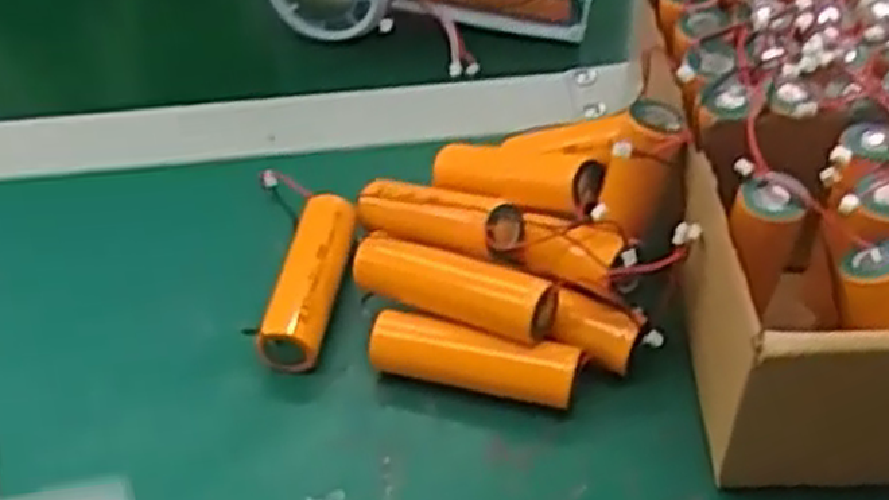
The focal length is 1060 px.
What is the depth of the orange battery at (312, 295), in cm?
39.2
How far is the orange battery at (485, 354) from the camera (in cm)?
36.8
